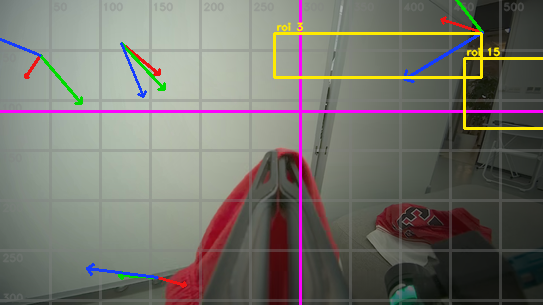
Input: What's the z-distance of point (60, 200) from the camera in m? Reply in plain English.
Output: Roughly 0.463 m from the viewpoint.
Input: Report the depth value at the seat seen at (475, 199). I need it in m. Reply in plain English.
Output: Maybe 0.785 m.
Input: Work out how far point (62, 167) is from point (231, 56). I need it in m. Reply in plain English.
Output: ~0.492 m
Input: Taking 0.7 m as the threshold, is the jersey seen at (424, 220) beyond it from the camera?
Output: no
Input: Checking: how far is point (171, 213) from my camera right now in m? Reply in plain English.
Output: I'd say 0.602 m.
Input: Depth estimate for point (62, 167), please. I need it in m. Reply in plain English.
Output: 0.451 m or so.
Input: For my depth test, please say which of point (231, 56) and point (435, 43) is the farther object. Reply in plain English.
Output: Looks like point (435, 43).
